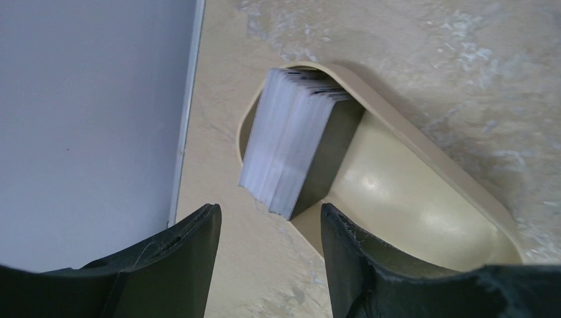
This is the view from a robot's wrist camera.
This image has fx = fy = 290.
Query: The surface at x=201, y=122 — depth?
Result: approx. 11.4 inches
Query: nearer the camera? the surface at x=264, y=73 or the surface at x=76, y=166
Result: the surface at x=264, y=73
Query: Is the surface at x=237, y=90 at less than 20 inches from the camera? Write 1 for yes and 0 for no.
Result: 1
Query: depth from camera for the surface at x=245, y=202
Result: approx. 11.4 inches
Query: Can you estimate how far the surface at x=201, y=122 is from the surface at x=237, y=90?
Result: approx. 2.4 inches
